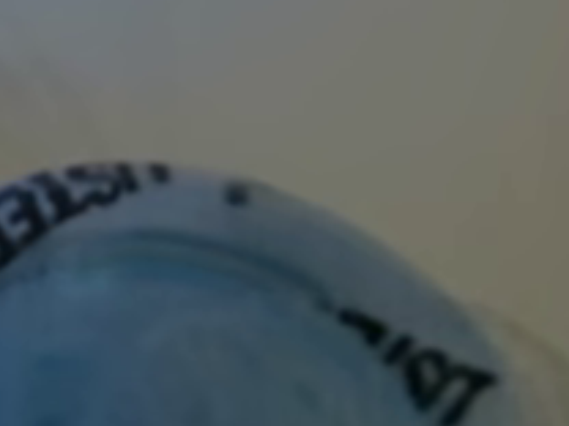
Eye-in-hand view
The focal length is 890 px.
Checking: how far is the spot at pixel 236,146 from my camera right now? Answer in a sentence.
In camera coordinates, the spot at pixel 236,146 has a depth of 8.8 inches.
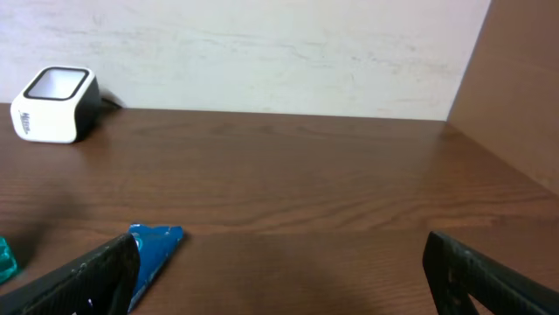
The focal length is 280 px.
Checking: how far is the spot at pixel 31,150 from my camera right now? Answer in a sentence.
In camera coordinates, the spot at pixel 31,150 has a depth of 16.3 inches.
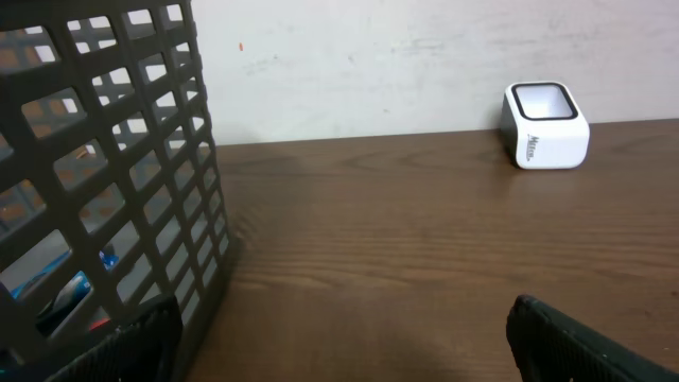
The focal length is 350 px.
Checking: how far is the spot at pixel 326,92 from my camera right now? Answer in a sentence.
In camera coordinates, the spot at pixel 326,92 has a depth of 22.6 inches.
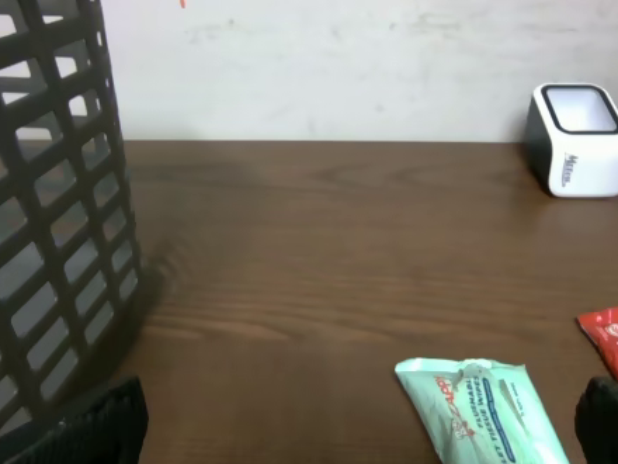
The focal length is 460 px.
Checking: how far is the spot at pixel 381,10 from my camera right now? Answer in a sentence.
In camera coordinates, the spot at pixel 381,10 has a depth of 20.4 inches.
